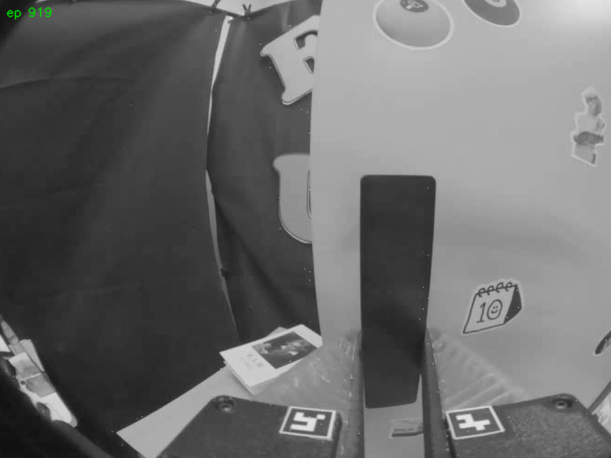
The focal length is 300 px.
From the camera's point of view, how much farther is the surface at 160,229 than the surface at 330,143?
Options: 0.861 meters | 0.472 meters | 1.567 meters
0.861 meters
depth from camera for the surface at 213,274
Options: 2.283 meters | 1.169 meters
1.169 meters
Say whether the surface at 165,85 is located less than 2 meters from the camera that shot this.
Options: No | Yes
Yes
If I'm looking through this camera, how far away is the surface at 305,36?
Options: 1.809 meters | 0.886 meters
0.886 meters
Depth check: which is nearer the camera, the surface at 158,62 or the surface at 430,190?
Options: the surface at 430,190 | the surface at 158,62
the surface at 430,190
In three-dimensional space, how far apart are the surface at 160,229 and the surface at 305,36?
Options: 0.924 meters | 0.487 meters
0.924 meters
